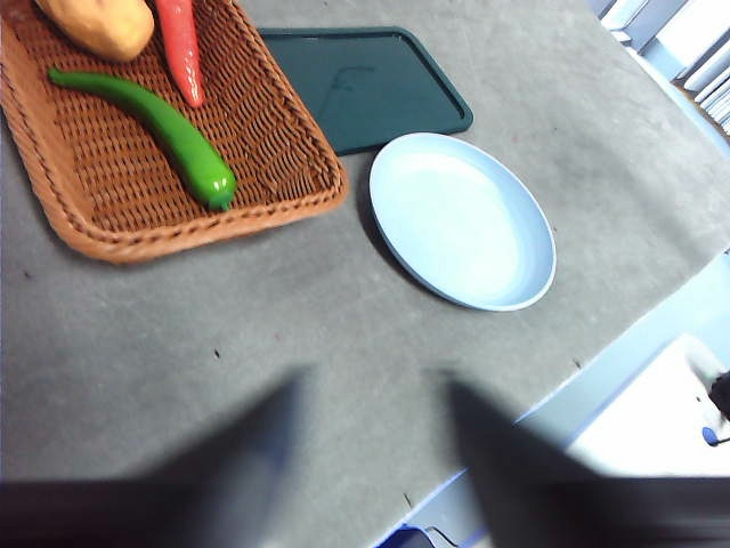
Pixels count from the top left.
Query: What is the distance between the pepper at [154, 121] and the bench at [285, 331], measured point to point? No need to be exact.
Result: Approx. 178 mm.
Query: How much distance separates the camera from the wicker basket at [69, 194]? No need to be exact.
Result: Approx. 296 mm.
Query: Are the camera and the spot at [66, 82] separated by more than 300 mm? (Y/N)
Result: Y.
Query: Looking at this photo, is the blue plate at [461, 223] farther from the camera than the pepper at [154, 121]? (Y/N)
Result: Y.
Query: Compare the depth of the spot at [345, 465] and the spot at [634, 79]. Which is farther?
Result: The spot at [634, 79].
Query: How far away does the spot at [461, 200] sit from the point where this was shot? No need to be exact.
Result: Approx. 520 mm.
Query: From where the camera is, is the spot at [529, 199] the more distant one compared to the bench at [285, 331]? (Y/N)
Result: Y.
